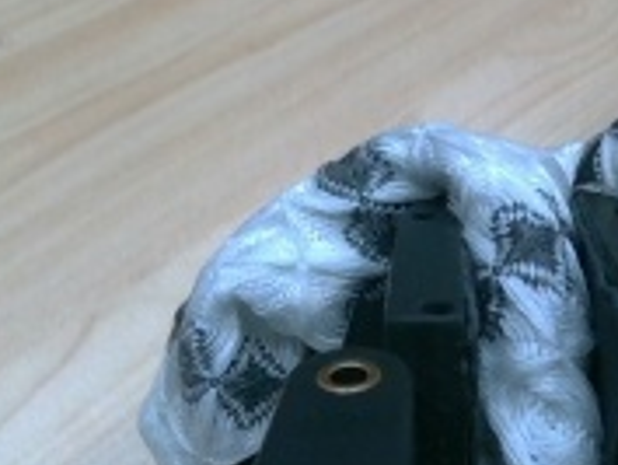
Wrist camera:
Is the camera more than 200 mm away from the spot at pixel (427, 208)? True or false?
False.

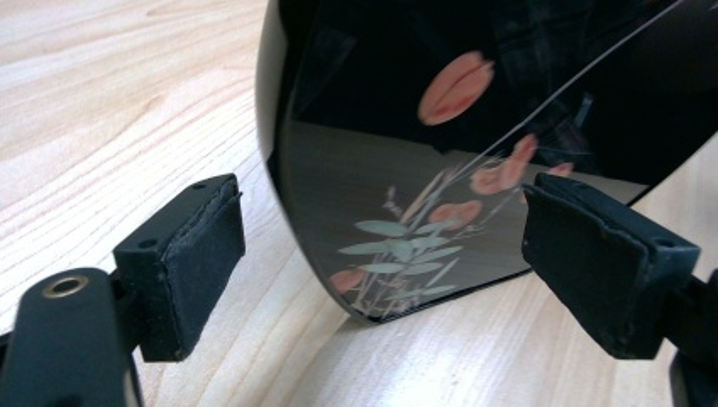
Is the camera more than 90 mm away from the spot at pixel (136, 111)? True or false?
True.

